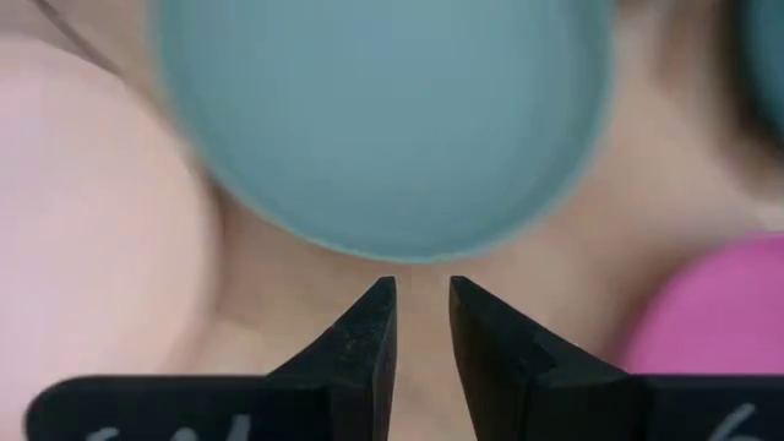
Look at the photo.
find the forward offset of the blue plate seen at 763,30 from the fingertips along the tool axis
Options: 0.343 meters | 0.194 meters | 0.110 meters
0.194 meters
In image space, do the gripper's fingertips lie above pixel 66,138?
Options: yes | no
no
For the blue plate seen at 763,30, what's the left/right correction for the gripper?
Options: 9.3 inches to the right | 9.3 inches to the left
9.3 inches to the right
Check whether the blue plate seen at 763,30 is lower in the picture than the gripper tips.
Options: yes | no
no
